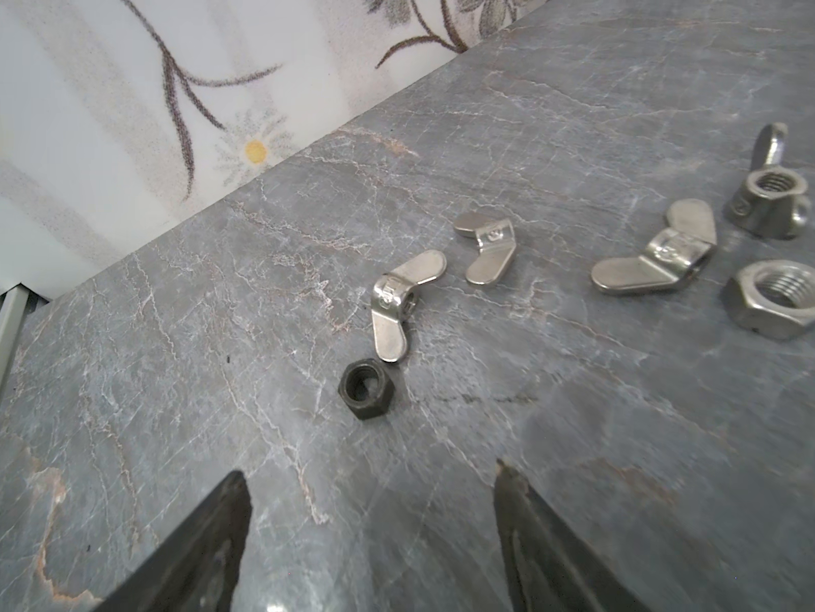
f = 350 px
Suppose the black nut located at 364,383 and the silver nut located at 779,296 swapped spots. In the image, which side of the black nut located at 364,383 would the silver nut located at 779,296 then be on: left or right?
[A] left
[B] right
A

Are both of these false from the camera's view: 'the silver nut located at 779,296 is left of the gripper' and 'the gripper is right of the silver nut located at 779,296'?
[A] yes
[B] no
A

